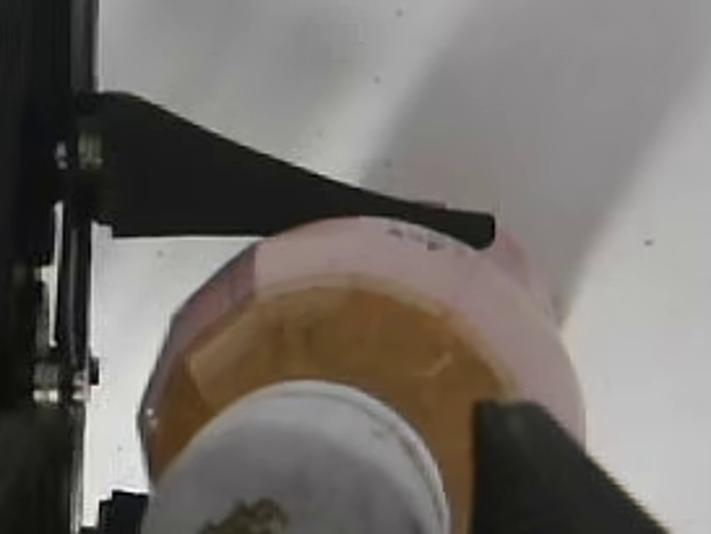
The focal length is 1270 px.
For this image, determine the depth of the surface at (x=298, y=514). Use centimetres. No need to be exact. Looks like 13 centimetres.
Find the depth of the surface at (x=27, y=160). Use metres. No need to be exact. Approximately 0.21 metres.
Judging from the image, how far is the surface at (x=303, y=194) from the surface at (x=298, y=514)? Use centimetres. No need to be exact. Roughly 10 centimetres in a straight line.
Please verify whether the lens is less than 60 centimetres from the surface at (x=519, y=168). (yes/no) Yes.
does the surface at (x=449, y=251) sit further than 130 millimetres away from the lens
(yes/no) Yes.
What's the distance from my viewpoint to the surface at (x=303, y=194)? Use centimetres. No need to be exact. 22 centimetres.
